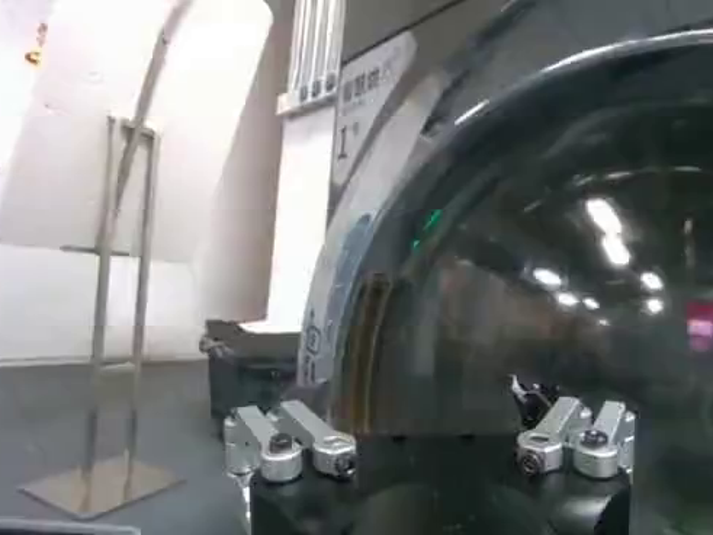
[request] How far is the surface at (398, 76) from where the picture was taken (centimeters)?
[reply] Approximately 39.4 cm.
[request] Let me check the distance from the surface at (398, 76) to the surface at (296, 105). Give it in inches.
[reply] That's roughly 71.5 in.
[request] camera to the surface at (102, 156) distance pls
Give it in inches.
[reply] The camera is 55.1 in from the surface at (102, 156).
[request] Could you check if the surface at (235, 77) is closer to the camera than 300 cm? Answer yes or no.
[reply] Yes.
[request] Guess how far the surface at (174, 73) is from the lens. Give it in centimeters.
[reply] Maybe 148.4 cm.
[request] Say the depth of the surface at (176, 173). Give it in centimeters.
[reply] Close to 161.8 cm.
